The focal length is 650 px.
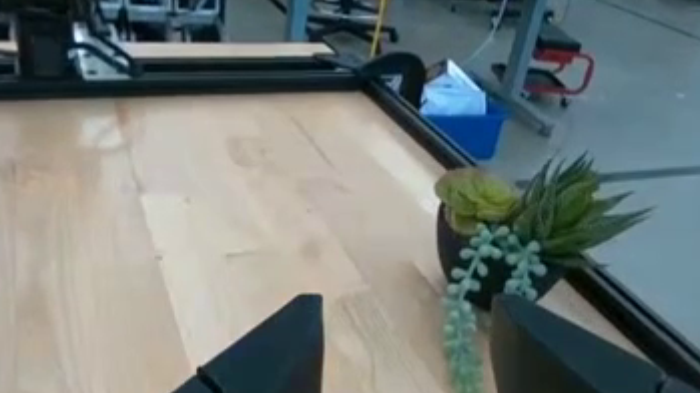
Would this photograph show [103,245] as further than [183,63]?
No

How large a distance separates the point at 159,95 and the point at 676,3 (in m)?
5.908

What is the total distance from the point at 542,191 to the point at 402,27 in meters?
3.512

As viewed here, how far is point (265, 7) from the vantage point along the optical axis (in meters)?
3.644

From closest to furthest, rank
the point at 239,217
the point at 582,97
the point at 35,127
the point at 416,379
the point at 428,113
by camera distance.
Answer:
the point at 416,379
the point at 239,217
the point at 35,127
the point at 428,113
the point at 582,97

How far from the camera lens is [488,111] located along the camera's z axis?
8.408 ft

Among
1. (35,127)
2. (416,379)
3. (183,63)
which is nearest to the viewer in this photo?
(416,379)

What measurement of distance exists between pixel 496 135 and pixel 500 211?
2225mm

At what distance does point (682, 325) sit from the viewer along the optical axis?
187.9 centimetres

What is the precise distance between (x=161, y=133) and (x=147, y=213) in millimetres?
144

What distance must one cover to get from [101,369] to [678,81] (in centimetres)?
422.1

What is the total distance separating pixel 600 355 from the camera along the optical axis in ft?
0.265

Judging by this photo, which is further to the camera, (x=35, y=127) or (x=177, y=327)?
(x=35, y=127)

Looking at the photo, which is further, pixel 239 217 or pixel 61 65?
pixel 61 65

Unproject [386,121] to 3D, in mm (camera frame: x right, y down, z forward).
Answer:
(40, -83, 728)

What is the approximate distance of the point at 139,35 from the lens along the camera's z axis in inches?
86.56

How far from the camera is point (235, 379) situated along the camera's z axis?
0.238 ft

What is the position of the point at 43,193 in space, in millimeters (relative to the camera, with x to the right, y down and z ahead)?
(-244, -2, 513)

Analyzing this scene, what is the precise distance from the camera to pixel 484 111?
8.244ft

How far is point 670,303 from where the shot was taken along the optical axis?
1.958m

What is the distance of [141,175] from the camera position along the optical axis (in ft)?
1.834

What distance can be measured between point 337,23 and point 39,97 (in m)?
2.925

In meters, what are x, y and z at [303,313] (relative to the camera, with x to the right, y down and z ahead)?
(-0.007, 0.017, 0.096)
